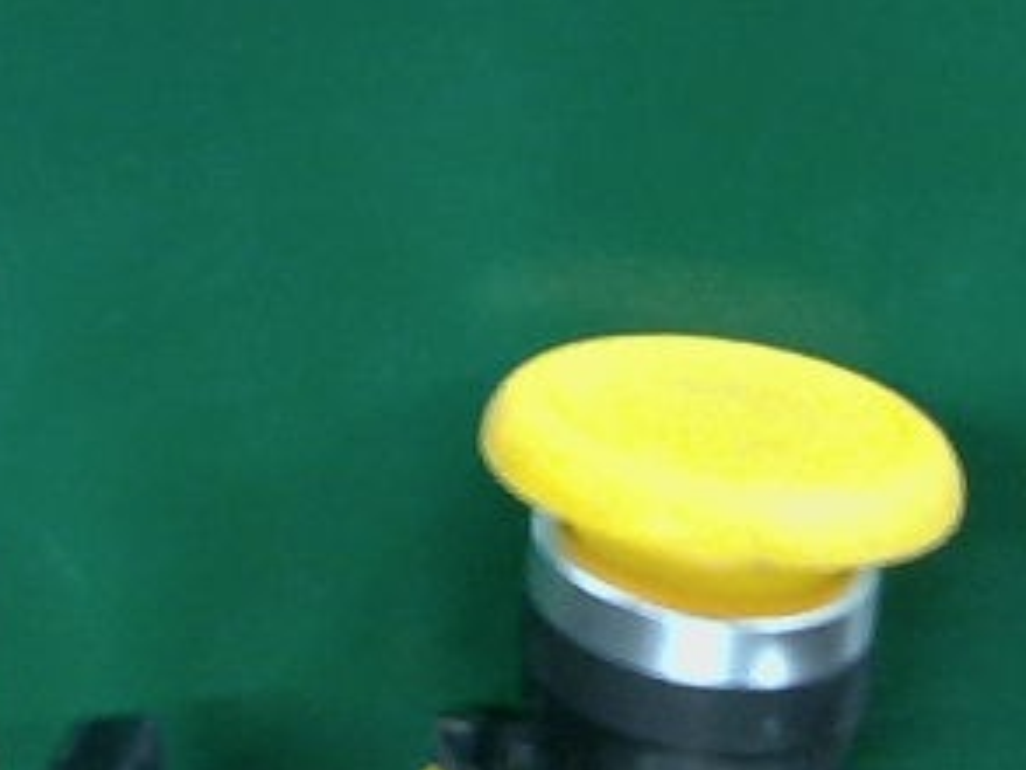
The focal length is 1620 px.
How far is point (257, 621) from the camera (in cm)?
14.5
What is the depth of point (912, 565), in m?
0.146
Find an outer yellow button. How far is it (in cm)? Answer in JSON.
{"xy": [726, 477], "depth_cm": 12.6}
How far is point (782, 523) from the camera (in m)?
0.124
